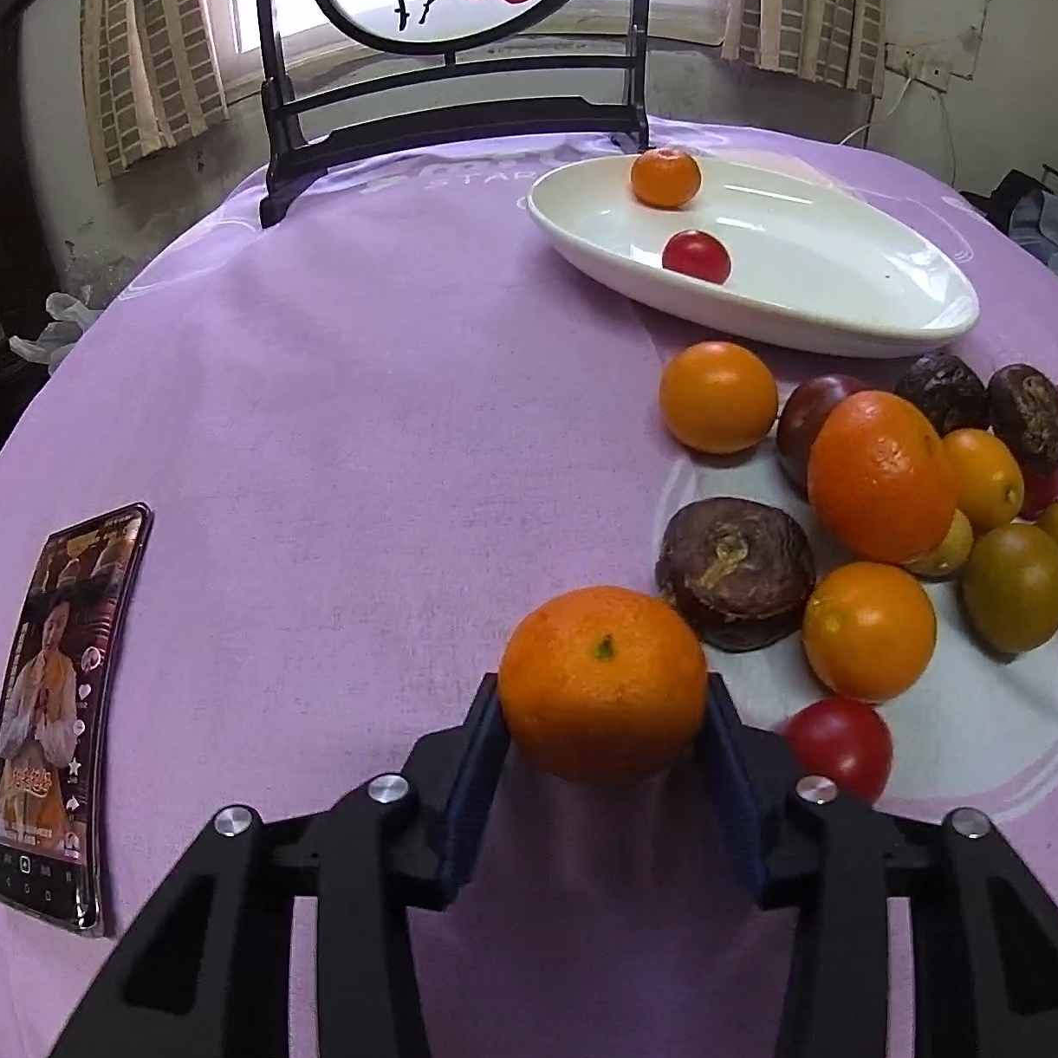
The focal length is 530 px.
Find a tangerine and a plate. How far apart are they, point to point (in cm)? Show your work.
Tangerine: pixel (600, 673), depth ≈ 9.7 cm
Plate: pixel (827, 274), depth ≈ 25.9 cm
Offset across the image ≈ 22.9 cm
Depth offset = 25.9 - 9.7 = 16.2 cm
Distance = sqrt(offset across the image^2 + depth offset^2) = sqrt(22.9^2 + 16.2^2) = 28.1 cm
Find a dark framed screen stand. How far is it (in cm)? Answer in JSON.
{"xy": [297, 160], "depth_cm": 35.0}
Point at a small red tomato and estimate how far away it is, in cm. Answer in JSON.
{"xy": [841, 739], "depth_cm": 10.0}
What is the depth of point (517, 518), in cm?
15.7
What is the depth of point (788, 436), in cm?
15.3
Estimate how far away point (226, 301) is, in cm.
23.9
